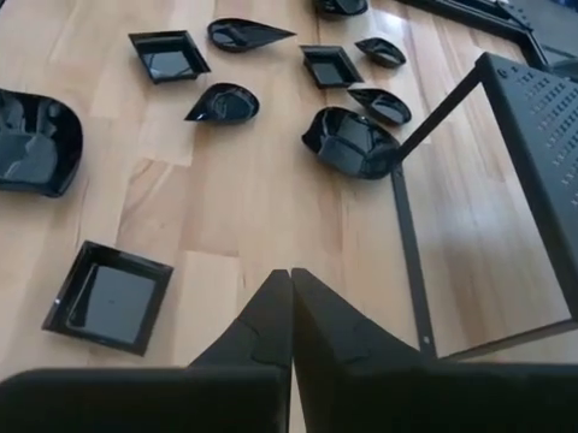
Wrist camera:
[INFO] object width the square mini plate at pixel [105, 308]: 6.2 centimeters
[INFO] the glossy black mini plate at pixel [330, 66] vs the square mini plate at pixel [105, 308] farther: The glossy black mini plate
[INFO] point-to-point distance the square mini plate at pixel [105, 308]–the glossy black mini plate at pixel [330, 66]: 36.4 centimeters
